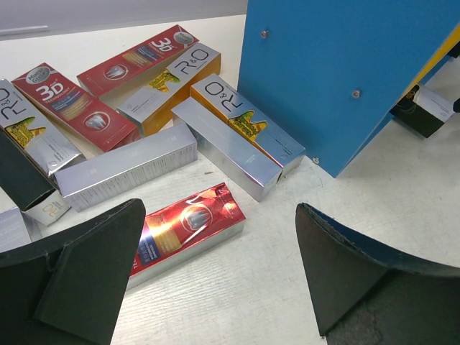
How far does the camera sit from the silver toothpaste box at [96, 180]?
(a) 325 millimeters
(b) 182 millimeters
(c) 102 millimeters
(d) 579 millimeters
a
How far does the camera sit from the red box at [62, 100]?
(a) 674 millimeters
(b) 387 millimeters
b
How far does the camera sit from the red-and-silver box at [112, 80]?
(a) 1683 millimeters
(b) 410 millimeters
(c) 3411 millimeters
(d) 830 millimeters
b
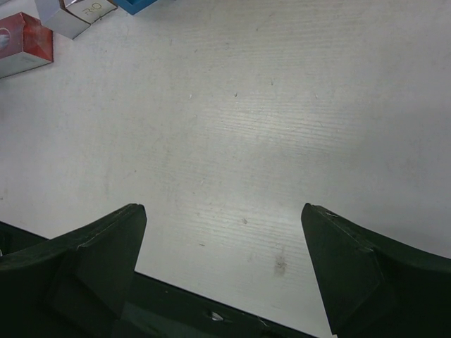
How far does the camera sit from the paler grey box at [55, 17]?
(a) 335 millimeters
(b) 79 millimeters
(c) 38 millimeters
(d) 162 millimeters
a
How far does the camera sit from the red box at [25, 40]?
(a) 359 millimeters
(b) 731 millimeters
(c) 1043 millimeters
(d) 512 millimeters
a
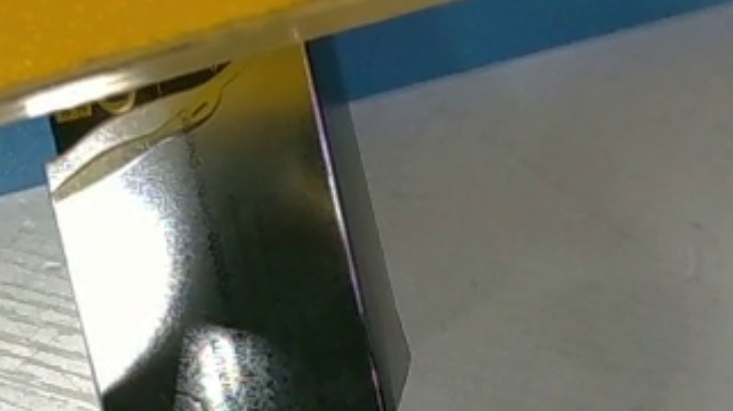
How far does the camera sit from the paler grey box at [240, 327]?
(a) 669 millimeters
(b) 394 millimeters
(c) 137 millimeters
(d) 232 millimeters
c
